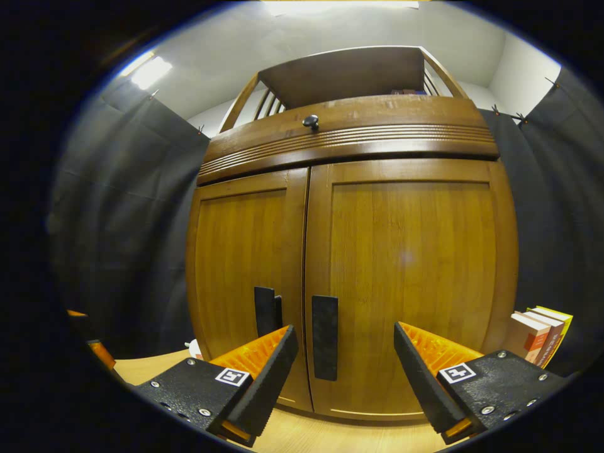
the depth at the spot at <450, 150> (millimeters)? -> 211 millimeters
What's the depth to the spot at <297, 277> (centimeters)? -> 27.6 centimeters
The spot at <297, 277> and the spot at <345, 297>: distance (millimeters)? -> 73 millimeters
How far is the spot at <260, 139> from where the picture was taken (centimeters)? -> 36.7 centimeters
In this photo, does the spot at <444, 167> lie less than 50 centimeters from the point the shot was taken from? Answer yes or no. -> yes
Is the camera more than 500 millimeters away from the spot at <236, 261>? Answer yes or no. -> no
